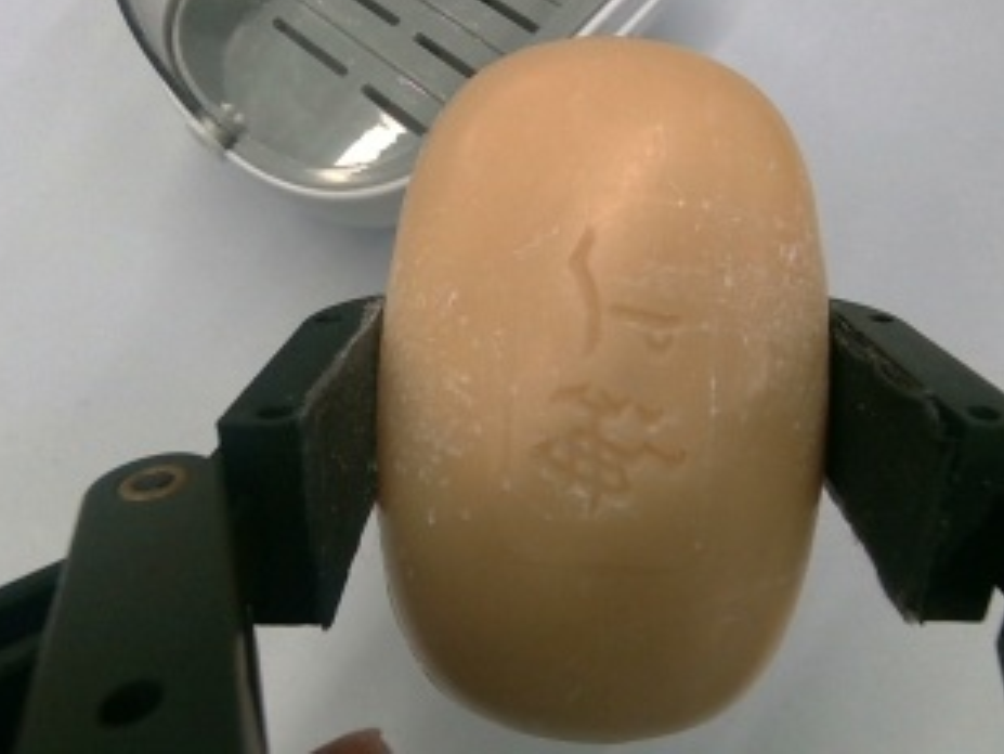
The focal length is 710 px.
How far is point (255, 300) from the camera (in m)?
0.180
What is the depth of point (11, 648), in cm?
6.5
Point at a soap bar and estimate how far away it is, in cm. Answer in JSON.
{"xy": [605, 339], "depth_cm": 7.4}
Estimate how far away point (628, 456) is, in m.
0.075
